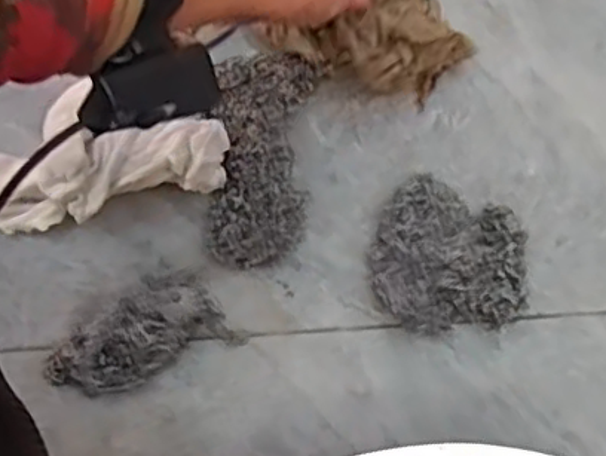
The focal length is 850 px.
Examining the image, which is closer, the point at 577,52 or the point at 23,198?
the point at 23,198

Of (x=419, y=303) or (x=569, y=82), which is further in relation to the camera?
(x=569, y=82)

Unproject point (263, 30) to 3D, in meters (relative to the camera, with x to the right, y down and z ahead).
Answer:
(-0.029, -0.143, 0.624)

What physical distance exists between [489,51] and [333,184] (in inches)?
6.22

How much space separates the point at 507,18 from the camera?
0.661 m

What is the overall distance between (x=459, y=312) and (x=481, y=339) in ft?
0.089

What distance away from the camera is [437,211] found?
60.1 cm

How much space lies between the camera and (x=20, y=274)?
0.601 meters

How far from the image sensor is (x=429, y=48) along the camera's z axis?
23.56 inches

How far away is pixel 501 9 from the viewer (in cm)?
66.3

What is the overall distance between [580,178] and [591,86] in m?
0.074

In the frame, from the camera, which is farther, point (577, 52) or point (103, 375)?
point (577, 52)

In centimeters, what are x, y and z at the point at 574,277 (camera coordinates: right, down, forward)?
(19.4, 3.5, 61.6)

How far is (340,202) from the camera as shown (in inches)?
24.54

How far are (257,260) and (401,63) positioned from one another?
0.553 ft

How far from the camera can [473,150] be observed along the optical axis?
25.13 inches

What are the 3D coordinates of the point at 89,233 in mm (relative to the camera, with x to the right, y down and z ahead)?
(-154, 4, 610)

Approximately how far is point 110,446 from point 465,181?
0.317 meters

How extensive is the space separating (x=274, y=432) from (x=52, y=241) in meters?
0.209

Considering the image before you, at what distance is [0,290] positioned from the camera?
1.962ft

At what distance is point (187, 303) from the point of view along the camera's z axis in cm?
57.4
